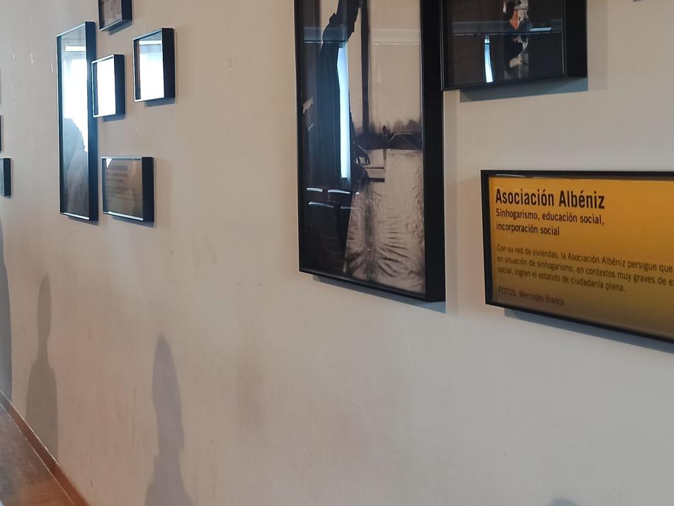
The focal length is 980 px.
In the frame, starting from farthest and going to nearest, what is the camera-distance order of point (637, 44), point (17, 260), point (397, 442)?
1. point (17, 260)
2. point (397, 442)
3. point (637, 44)

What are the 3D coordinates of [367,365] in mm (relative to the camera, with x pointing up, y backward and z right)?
(-204, -1845, 52)

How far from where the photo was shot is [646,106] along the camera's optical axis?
3.99 ft

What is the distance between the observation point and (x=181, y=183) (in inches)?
106

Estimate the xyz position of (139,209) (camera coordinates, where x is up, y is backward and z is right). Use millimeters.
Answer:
(131, -2938, -602)

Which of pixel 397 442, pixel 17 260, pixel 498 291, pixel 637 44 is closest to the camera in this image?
pixel 637 44

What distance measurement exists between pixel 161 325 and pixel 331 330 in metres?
1.04

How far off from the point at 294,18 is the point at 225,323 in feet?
2.69

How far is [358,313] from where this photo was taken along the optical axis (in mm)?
1861

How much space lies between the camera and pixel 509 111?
1429 mm

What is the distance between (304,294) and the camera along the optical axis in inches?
81.1

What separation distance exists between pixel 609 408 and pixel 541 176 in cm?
31

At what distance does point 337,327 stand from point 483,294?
487 millimetres

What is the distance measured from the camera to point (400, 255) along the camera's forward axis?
167cm

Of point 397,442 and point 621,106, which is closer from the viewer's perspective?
point 621,106

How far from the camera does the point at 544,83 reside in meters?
1.34

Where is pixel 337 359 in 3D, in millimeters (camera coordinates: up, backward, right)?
(-206, -1947, -2)

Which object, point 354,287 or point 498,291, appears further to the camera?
point 354,287

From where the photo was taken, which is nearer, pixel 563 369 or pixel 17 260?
pixel 563 369

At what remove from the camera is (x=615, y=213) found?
48.4 inches

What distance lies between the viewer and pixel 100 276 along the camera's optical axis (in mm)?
3449

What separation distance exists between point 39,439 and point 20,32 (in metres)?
1.95

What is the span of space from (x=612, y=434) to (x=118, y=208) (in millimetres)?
2132
